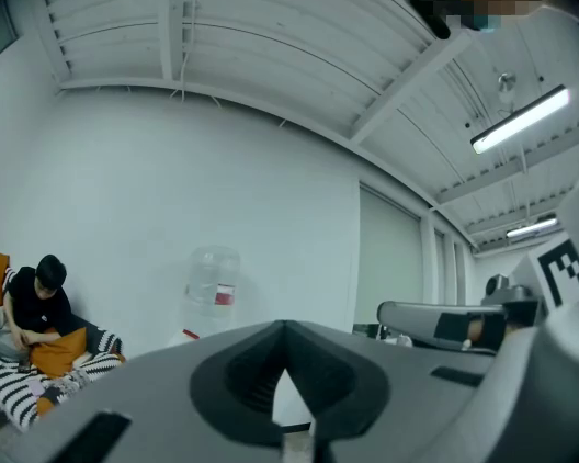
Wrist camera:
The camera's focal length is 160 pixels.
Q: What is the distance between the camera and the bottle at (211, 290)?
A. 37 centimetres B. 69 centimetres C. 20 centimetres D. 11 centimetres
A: B.
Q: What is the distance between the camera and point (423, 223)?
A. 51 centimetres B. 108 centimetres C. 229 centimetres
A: C.
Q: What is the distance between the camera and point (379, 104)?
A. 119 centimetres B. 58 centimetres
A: A.
